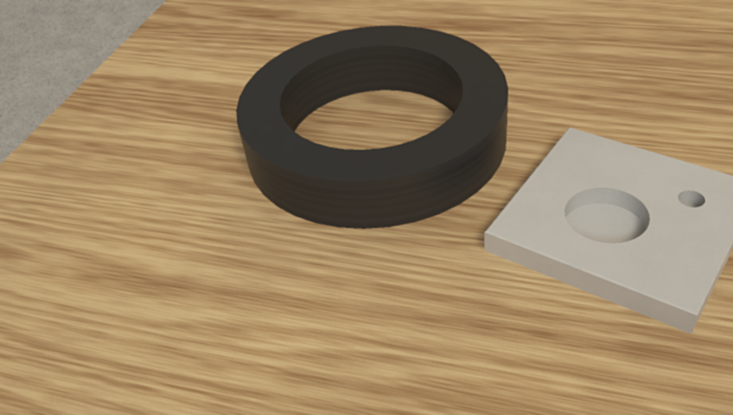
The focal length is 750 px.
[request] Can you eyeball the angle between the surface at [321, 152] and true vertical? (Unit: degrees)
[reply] 90
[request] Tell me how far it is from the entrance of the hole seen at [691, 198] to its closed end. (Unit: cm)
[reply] 0.7
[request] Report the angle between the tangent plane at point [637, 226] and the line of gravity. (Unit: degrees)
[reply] 89
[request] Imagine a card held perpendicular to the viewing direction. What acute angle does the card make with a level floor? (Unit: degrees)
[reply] 48
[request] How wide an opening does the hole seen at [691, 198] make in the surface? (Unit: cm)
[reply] 0.9
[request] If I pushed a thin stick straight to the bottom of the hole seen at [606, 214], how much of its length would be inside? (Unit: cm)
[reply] 0.8
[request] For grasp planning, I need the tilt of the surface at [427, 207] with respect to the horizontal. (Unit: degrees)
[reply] 90
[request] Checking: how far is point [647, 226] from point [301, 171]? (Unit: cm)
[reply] 12.5
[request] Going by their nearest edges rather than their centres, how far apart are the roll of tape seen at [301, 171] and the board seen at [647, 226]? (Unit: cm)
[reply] 1.7
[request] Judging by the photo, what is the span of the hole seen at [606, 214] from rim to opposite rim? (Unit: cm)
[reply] 2.9
